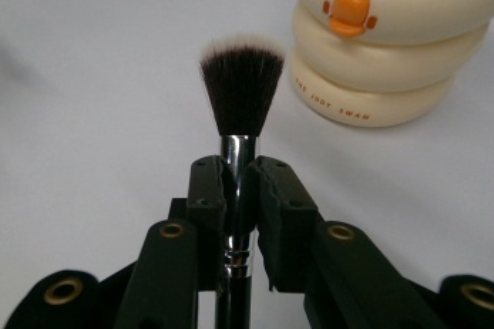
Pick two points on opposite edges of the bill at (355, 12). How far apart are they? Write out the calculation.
True size ≈ 1.5 cm
Opposite edges: (332, 12), (368, 12)
Size in the image = 368 - 332 = 36 px
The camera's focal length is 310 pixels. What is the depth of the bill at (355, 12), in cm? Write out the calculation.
Distance = focal length × true size / size in the image = 310 × 1.5 / 36 = 12.9 cm
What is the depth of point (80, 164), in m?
0.231
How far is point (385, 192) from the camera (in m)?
0.179
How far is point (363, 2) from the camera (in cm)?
13.4
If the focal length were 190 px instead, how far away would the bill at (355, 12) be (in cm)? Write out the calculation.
Distance = focal length × true size / size in the image = 190 × 1.5 / 36 = 7.9 cm
